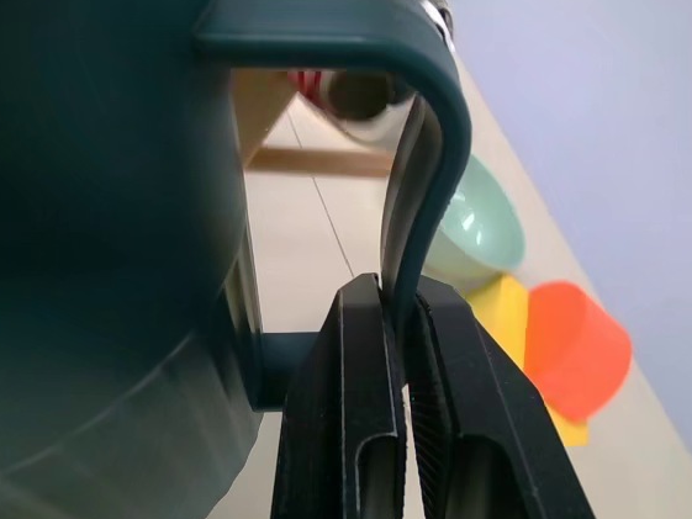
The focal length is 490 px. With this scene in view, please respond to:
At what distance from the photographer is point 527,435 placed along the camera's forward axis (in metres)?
0.059

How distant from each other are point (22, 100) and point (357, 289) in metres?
0.053

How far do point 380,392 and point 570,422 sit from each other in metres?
0.357

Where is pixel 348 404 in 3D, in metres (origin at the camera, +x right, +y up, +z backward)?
(0.000, -0.018, -0.060)

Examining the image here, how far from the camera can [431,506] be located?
0.067 m

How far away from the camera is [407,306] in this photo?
0.076m

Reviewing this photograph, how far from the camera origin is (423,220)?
0.216 ft

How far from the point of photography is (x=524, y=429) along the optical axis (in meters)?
0.060

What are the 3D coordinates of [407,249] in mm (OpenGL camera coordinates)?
(9, 1, -70)

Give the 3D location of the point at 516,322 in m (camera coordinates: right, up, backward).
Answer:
(0.135, -0.050, -0.386)

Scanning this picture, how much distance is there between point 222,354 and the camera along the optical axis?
0.263 ft

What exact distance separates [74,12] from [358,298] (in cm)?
5.2

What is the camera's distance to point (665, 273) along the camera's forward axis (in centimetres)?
53.7

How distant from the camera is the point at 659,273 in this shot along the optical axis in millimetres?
543

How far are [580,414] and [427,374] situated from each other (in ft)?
1.146

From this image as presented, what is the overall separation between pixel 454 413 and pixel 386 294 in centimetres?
2.4

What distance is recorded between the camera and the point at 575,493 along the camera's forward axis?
55 mm
